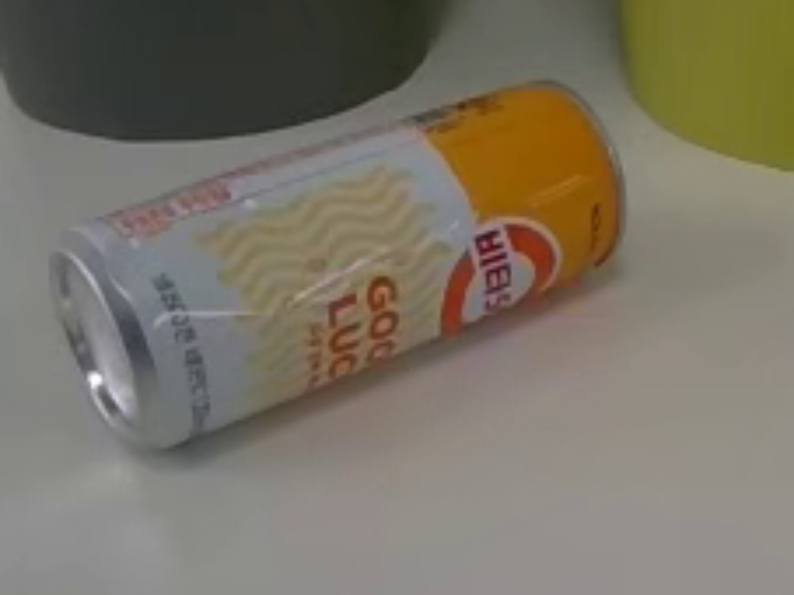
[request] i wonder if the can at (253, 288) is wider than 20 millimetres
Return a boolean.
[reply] True
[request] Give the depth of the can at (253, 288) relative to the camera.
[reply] 296 millimetres.
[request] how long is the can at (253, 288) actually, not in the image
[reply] 138 millimetres.
